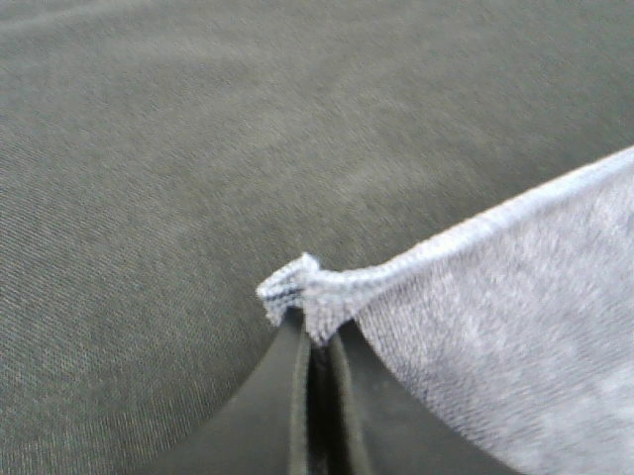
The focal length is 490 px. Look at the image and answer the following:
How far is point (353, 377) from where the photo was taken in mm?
84

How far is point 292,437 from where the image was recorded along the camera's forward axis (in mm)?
67

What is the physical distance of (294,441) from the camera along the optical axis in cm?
6.6

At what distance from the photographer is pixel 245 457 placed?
6.2 centimetres

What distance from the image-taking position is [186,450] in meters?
0.06

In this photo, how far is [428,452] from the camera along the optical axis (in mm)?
63

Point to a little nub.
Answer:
(298, 291)

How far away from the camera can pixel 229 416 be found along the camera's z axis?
74 millimetres

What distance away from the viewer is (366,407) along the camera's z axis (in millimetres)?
75
